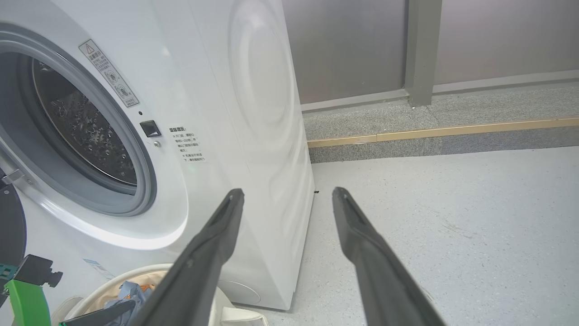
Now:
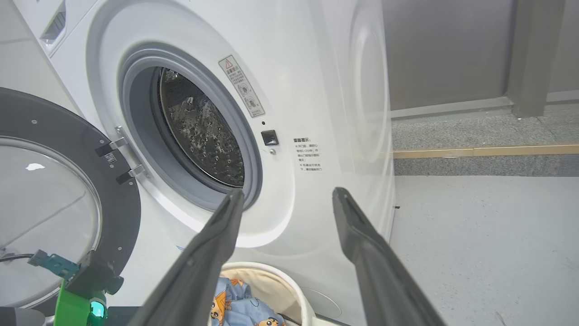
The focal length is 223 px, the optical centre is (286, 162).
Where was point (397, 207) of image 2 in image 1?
[316, 192]
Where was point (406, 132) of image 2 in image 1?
[324, 122]
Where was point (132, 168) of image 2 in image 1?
[7, 174]
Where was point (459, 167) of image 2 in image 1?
[368, 151]
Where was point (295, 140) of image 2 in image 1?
[171, 130]
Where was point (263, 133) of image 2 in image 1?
[142, 124]
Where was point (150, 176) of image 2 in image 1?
[33, 182]
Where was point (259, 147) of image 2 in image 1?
[143, 139]
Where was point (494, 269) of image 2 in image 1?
[391, 236]
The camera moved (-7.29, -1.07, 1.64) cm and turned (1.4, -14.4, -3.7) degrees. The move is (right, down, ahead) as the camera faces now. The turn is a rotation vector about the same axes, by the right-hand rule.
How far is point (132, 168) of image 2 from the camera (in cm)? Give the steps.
In image 1: (7, 174)
Lens distortion: too large to triangulate
Depth by eye ≈ 51.3 cm
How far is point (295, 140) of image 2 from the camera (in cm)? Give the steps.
In image 1: (171, 130)
Lens distortion: small
Corrected for the turn = (171, 130) rotated by (-1.4, 14.4, 3.7) degrees = (237, 133)
Disparity in x = 237 − 295 = -58 px
Pixels from centre = 237 − 286 = -49 px
Depth = (focal length × move right − pixels from centre × move ahead) ÷ disparity = (223 × (-7.29) − (-49) × 1.64) ÷ (-58) = (-1625.67 − (-80.36)) ÷ (-58) = -1545.31 ÷ (-58) = 26.6 cm
